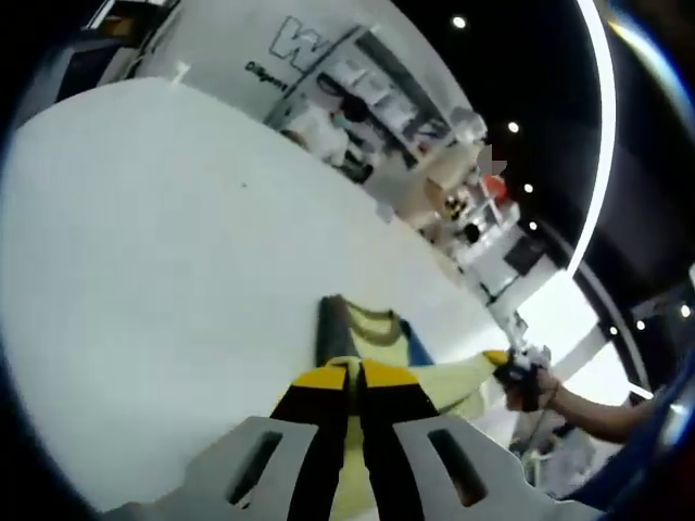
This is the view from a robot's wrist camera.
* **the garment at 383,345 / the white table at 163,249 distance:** 0.294 metres
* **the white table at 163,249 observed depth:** 0.162 metres
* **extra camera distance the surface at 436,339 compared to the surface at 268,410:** 0.326 metres
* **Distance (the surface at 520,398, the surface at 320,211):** 0.577 metres
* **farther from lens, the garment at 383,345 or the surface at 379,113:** the surface at 379,113
